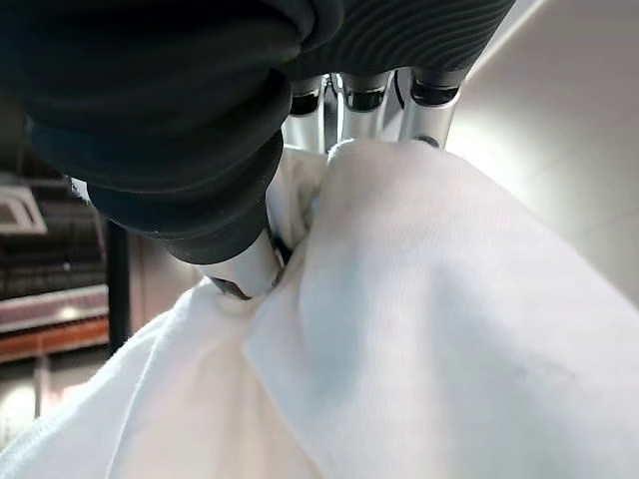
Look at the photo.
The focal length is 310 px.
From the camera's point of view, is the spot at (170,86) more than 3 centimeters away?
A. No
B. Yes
B.
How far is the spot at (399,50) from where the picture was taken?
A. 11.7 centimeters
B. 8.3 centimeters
B.
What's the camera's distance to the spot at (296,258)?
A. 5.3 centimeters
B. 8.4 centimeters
B.
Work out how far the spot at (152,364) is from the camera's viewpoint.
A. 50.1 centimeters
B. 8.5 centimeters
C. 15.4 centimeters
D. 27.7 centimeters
B.
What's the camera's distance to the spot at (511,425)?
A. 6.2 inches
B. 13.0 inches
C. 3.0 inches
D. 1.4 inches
C.
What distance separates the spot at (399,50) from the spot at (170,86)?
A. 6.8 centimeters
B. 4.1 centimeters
A.
